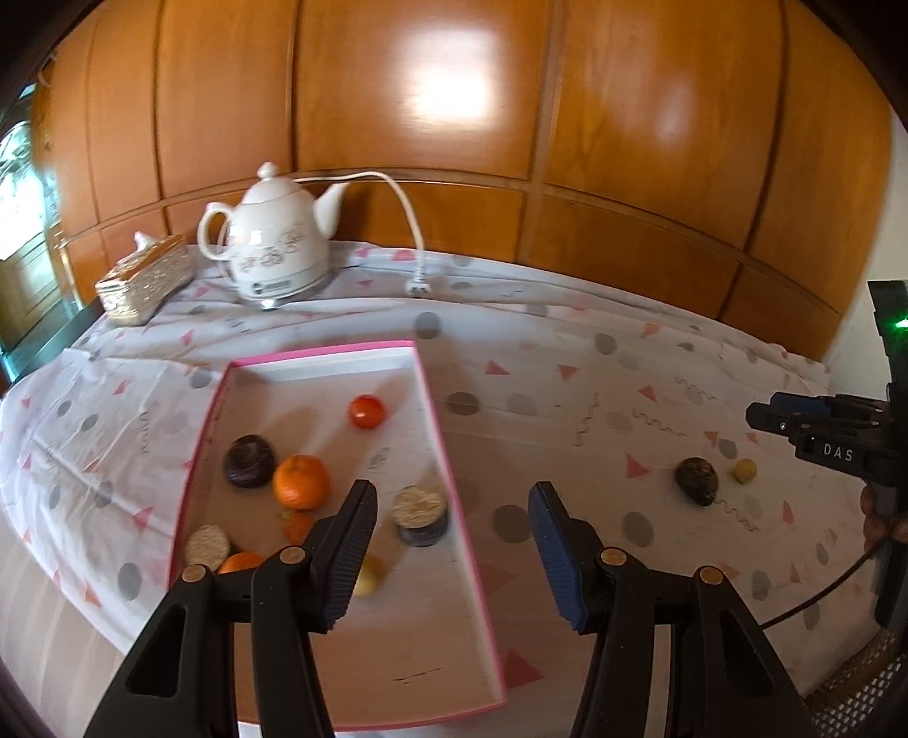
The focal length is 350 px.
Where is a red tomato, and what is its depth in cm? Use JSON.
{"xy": [366, 410], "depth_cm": 26.9}
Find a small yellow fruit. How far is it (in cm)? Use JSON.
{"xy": [743, 470], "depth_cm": 26.3}
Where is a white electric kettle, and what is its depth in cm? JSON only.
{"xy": [278, 244], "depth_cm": 37.9}
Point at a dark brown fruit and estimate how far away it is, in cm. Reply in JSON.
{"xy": [697, 480], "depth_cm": 24.6}
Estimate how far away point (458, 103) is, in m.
0.358
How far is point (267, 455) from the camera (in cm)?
22.7
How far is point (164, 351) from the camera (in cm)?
35.1
